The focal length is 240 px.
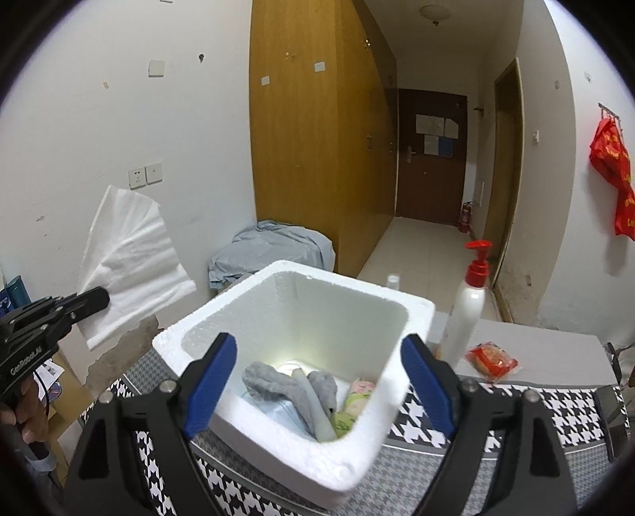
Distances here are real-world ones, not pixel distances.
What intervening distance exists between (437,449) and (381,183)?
100.73 inches

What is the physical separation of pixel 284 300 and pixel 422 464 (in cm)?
25.3

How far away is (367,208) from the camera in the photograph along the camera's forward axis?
1987 millimetres

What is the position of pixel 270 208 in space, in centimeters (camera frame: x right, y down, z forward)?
(-30.9, -40.1, 154.1)

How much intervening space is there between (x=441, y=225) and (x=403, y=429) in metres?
3.655

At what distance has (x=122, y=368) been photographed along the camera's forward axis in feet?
2.536

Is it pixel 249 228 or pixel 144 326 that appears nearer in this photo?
pixel 144 326

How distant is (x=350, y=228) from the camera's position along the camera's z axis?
1.624 m

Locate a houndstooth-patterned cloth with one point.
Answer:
(556,409)

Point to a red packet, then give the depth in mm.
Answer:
[492, 361], 279 mm

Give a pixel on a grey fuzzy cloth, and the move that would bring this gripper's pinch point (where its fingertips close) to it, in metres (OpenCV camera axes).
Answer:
(274, 383), offset (-0.039, 0.063, 0.066)

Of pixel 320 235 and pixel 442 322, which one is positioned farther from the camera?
pixel 320 235

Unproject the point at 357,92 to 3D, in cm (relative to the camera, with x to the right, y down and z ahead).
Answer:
(26.1, -117.7, 128.0)

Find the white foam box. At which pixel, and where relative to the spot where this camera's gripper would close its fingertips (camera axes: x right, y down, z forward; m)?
[294, 449], offset (-0.013, 0.050, -0.035)

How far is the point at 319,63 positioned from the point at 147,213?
4.449 ft

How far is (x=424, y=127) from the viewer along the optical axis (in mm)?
2851

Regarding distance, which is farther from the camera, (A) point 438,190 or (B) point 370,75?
(A) point 438,190

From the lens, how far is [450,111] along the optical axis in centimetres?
254.5

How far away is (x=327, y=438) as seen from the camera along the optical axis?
186 millimetres

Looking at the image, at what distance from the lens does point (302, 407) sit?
195mm

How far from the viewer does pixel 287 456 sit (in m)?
0.091
